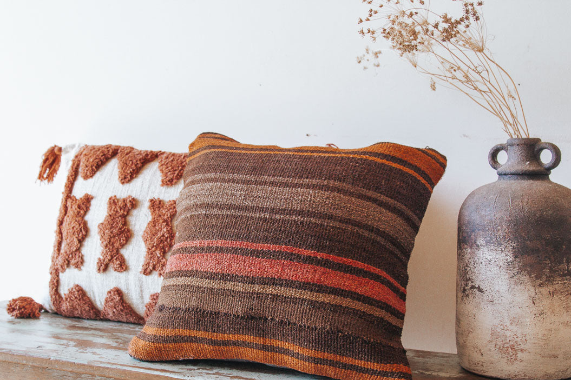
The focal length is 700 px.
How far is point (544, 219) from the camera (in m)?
1.076
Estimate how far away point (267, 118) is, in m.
1.546
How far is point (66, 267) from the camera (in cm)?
144.8
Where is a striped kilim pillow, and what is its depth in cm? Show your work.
Position in the image: (295, 260)
Opposite edges: (129, 348), (443, 172)
Apparent size = √((443 − 129)² + (348 − 172)²) = 360 px
Physical size ≈ 57.0 cm
Depth = focal length × physical size / apparent size = 700 × 57.0 / 360 = 110.8 cm
